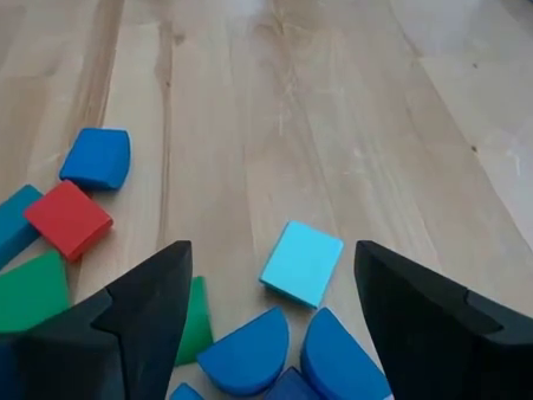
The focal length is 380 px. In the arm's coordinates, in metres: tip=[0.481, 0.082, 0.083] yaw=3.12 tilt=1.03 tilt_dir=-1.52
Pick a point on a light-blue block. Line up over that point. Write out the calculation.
Light-blue block: pixel (297, 273)
Going straight down, the gripper lands at: (280, 323)
Error right in the image ≈ 0.009 m
Error up in the image ≈ 0.026 m
Image right, in the arm's axes = (cos(yaw), sin(yaw)) = (cos(3.12), sin(3.12)) = (-1.000, 0.022)
Image up, in the arm's axes = (-sin(yaw), cos(yaw)) = (-0.022, -1.000)
Move = error right × image right + error up × image up = 0.009 × (-1.000, 0.022) + 0.026 × (-0.022, -1.000) = (-0.010, -0.026) m
Goal = tip + move = (0.481, 0.082) + (-0.010, -0.026) = (0.471, 0.056) m
Distance to move = √((-0.010)² + (-0.026)²) = 0.028 m
Lined up already (within 0.02 m)? 0.028 ≥ 0.02, so no
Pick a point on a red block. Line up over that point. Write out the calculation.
Red block: pixel (67, 218)
Going straight down, the gripper lands at: (280, 323)
Error right in the image ≈ -0.106 m
Error up in the image ≈ 0.059 m
Image right, in the arm's axes = (cos(yaw), sin(yaw)) = (cos(3.12), sin(3.12)) = (-1.000, 0.022)
Image up, in the arm's axes = (-sin(yaw), cos(yaw)) = (-0.022, -1.000)
Move = error right × image right + error up × image up = -0.106 × (-1.000, 0.022) + 0.059 × (-0.022, -1.000) = (0.105, -0.061) m
Goal = tip + move = (0.481, 0.082) + (0.105, -0.061) = (0.586, 0.021) m
Distance to move = √(0.105² + (-0.061)²) = 0.121 m
Lined up already (within 0.02 m)? 0.121 ≥ 0.02, so no
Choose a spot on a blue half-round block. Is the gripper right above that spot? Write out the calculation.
Blue half-round block: pixel (241, 362)
Going straight down, the gripper lands at: (280, 323)
Error right in the image ≈ -0.016 m
Error up in the image ≈ -0.014 m
Image right, in the arm's axes = (cos(yaw), sin(yaw)) = (cos(3.12), sin(3.12)) = (-1.000, 0.022)
Image up, in the arm's axes = (-sin(yaw), cos(yaw)) = (-0.022, -1.000)
Move = error right × image right + error up × image up = -0.016 × (-1.000, 0.022) + (-0.014) × (-0.022, -1.000) = (0.016, 0.014) m
Goal = tip + move = (0.481, 0.082) + (0.016, 0.014) = (0.497, 0.096) m
Distance to move = √(0.016² + 0.014²) = 0.021 m
Lined up (within 0.02 m)? 0.021 ≥ 0.02, so no
